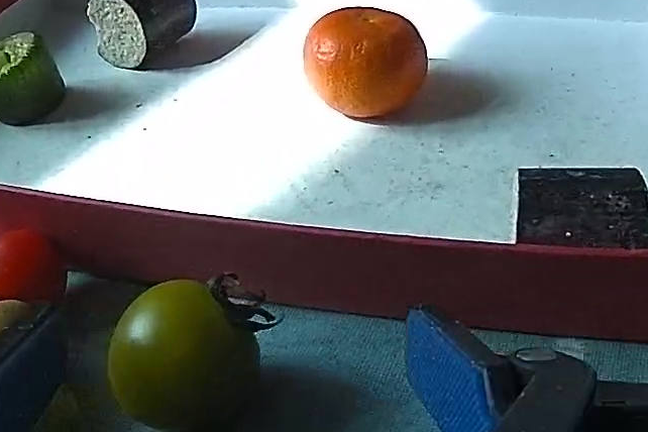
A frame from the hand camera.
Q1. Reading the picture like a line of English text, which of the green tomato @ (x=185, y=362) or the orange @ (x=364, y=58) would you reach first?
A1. the green tomato

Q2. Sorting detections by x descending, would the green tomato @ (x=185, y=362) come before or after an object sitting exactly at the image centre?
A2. after

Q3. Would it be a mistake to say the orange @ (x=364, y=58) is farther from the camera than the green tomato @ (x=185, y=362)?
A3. no

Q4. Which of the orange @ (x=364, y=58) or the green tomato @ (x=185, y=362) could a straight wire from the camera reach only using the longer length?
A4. the orange

